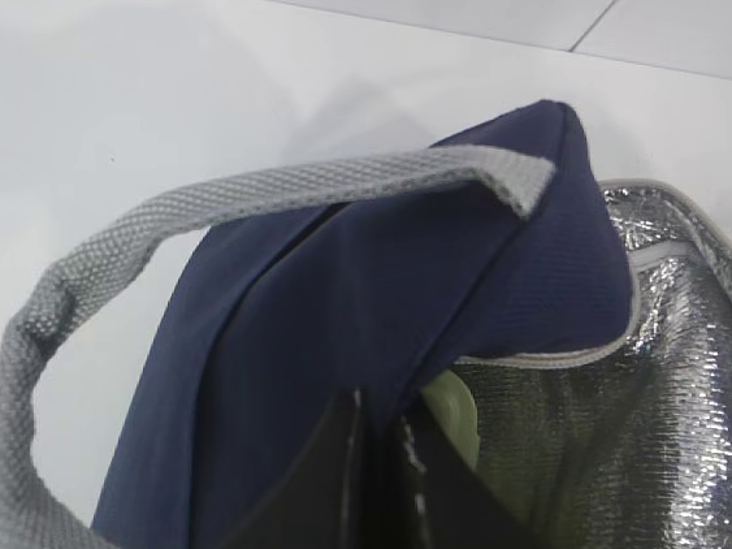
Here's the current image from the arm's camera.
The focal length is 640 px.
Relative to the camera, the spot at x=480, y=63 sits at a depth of 48.6 centimeters.
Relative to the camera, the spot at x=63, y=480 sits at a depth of 29.3 centimeters.
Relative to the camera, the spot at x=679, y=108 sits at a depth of 52.8 centimeters.
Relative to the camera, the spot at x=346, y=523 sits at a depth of 7.5 centimeters.
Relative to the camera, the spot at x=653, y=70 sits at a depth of 53.5 centimeters.
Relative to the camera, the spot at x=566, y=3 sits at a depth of 45.8 centimeters.
